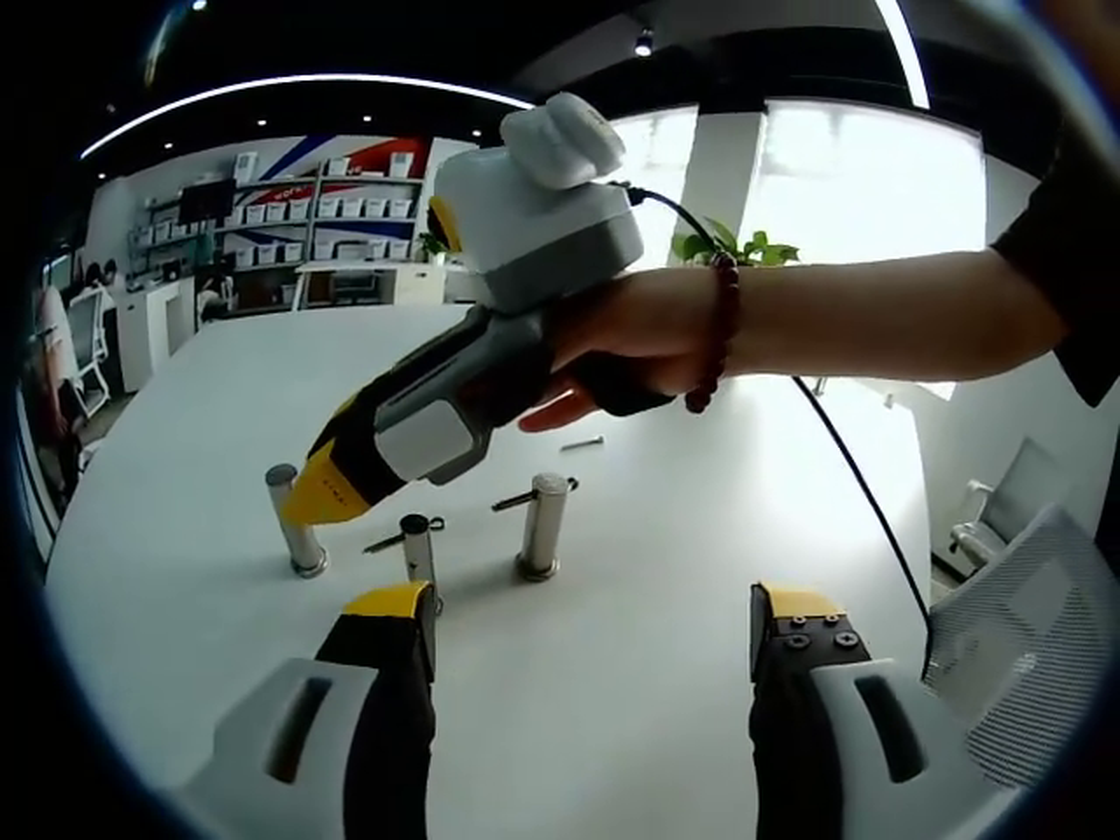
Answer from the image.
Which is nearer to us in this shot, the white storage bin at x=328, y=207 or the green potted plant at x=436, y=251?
Measured from the camera, the closer of the white storage bin at x=328, y=207 and the green potted plant at x=436, y=251 is the green potted plant.
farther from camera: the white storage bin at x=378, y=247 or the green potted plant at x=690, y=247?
Given the white storage bin at x=378, y=247 and the green potted plant at x=690, y=247, the farther one from the lens is the white storage bin.
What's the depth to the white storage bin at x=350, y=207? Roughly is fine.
The white storage bin at x=350, y=207 lies at roughly 351 centimetres from the camera.
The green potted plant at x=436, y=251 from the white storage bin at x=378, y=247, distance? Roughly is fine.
The 3D distance between the green potted plant at x=436, y=251 and the white storage bin at x=378, y=247 comes to 207 centimetres.
